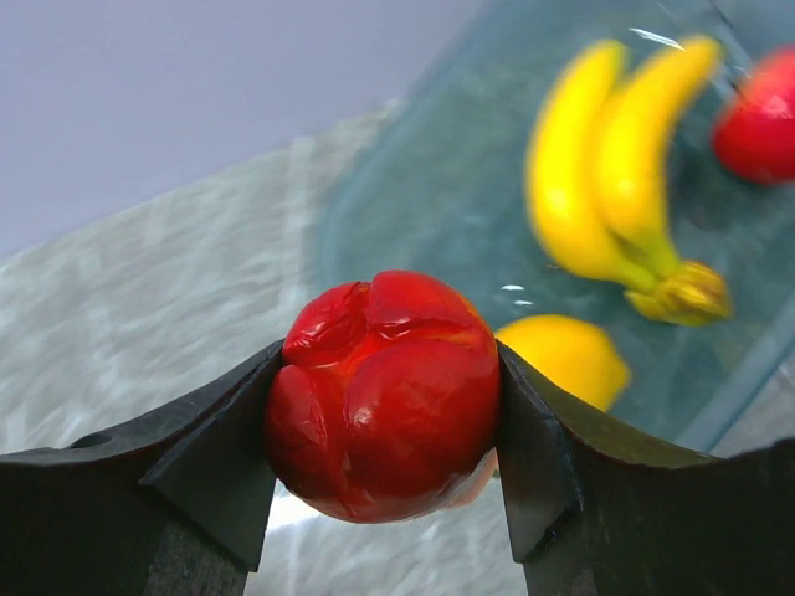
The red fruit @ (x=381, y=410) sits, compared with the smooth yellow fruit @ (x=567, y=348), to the left in the photo.
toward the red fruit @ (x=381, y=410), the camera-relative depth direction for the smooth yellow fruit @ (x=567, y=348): closer
